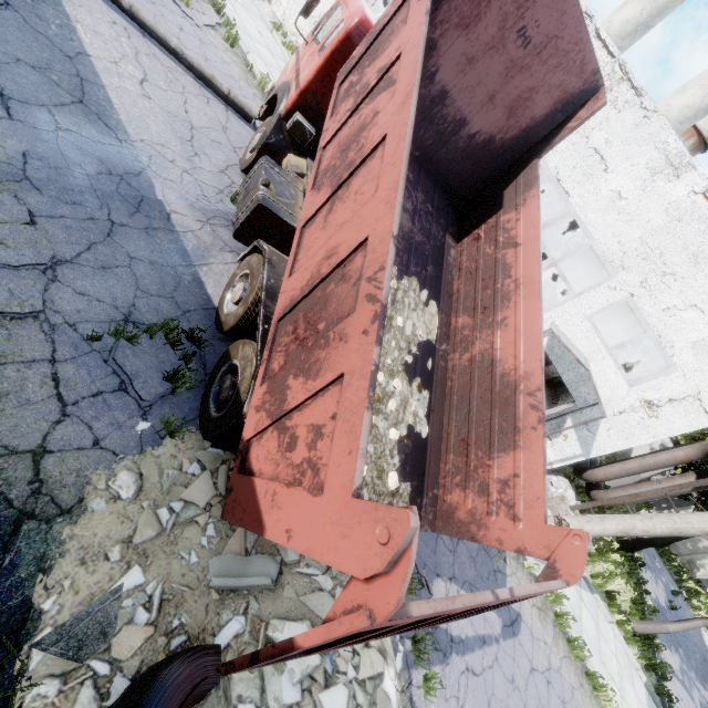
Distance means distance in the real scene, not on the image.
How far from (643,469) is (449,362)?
11312mm

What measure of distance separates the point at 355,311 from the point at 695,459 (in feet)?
47.5

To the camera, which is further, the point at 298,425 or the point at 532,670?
the point at 532,670

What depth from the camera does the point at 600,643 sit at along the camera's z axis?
1030 centimetres

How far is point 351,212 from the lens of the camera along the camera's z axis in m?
3.21

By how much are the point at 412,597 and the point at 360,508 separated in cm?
503

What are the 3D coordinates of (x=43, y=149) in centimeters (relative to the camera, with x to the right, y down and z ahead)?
(-412, -271, 470)

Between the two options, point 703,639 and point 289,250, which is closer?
point 289,250

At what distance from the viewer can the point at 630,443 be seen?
11773 millimetres

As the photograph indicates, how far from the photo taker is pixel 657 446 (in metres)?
26.2

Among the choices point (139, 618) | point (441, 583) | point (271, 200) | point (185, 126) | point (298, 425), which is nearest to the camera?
point (298, 425)

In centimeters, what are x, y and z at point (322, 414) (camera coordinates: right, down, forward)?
(-22, 42, 248)

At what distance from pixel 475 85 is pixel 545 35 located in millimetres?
985

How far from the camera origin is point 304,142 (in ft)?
22.1

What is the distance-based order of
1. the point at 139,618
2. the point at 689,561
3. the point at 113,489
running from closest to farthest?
the point at 139,618, the point at 113,489, the point at 689,561

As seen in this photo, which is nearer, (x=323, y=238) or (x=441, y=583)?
(x=323, y=238)

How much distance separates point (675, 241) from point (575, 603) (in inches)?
430

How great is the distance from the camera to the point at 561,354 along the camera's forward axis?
40.4 feet

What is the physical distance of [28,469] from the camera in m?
3.18

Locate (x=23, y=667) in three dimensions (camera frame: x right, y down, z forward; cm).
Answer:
(-232, 220, 249)

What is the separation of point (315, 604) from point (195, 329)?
12.0ft

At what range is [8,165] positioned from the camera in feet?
14.0

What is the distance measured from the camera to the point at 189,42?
885 cm
